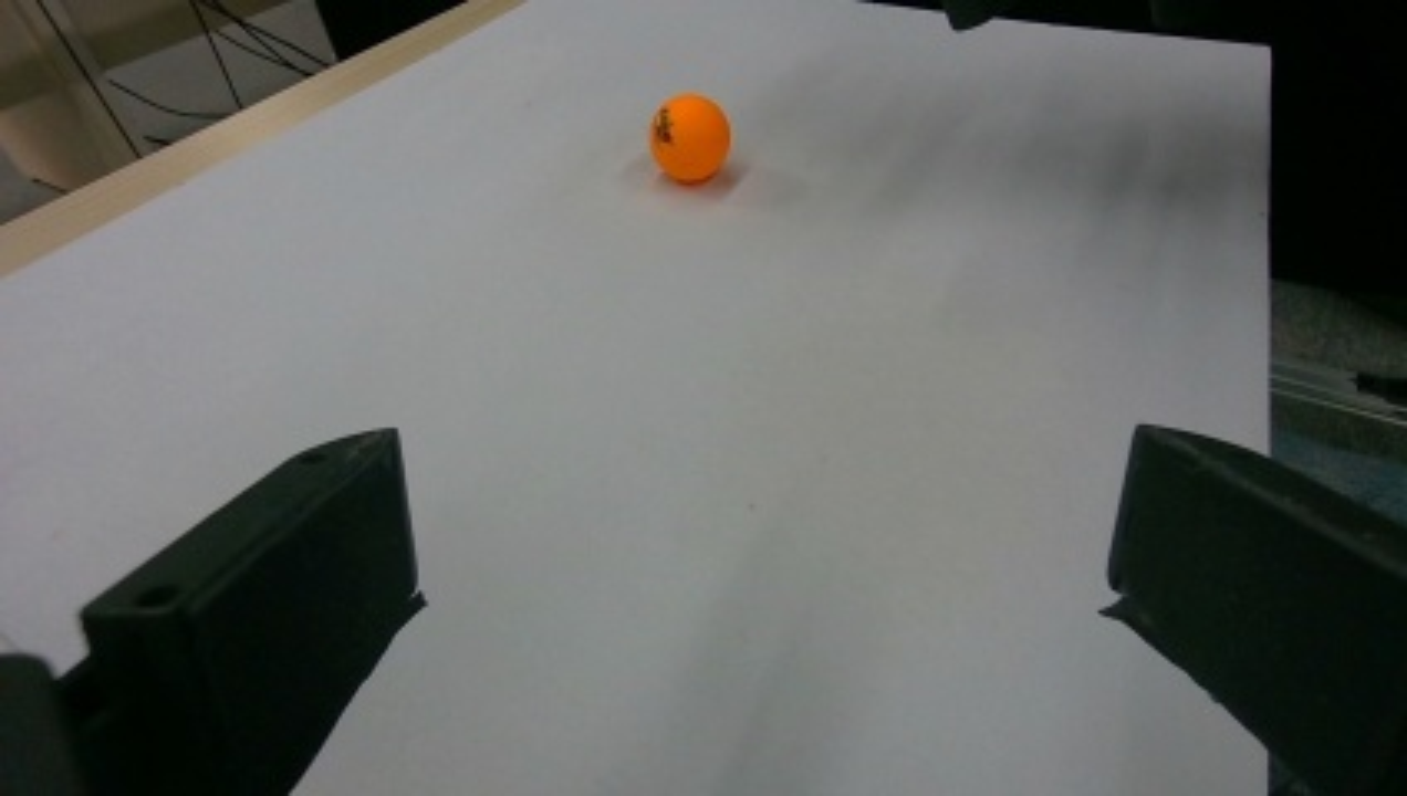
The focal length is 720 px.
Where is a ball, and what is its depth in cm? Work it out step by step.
Position in the image: (691, 137)
Endpoints: (690, 94), (690, 184)
Apparent size = 184 - 94 = 90 px
Actual size ≈ 4.2 cm
Distance = focal length * actual size / apparent size = 720 * 4.2 / 90 = 33.6 cm
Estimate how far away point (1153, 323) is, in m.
0.288
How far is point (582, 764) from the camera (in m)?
0.180
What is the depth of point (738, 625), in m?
0.205
